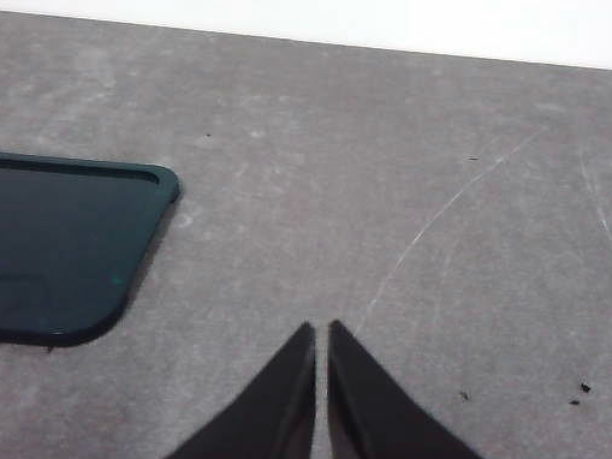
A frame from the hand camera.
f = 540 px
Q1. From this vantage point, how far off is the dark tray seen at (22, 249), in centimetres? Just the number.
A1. 31.2

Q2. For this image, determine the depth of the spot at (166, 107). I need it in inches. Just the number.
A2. 19.3

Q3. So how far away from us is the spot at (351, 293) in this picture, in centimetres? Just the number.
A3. 30.8

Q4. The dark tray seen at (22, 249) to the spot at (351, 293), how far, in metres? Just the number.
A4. 0.188

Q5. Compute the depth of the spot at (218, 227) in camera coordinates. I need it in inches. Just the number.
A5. 13.8

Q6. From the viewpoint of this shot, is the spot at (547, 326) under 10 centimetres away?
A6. No.

